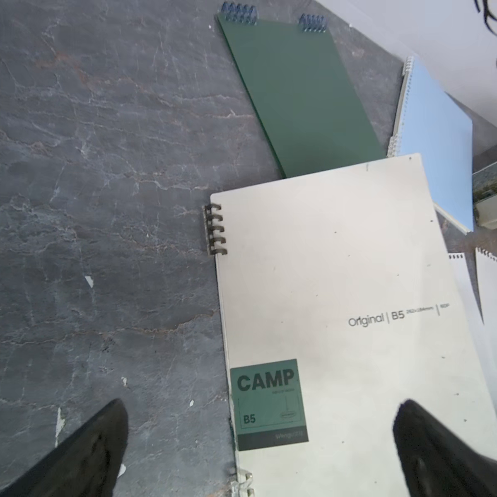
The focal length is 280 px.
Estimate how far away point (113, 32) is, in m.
0.261
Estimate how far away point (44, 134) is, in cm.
21.2
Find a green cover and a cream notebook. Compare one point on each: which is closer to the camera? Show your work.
Green cover: at (309, 107), depth ~ 35.8 cm
Cream notebook: at (347, 337), depth ~ 22.6 cm
Depths: 22.6 < 35.8
Answer: cream notebook
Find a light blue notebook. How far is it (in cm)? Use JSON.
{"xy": [433, 128], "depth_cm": 47.6}
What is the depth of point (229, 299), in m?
0.239
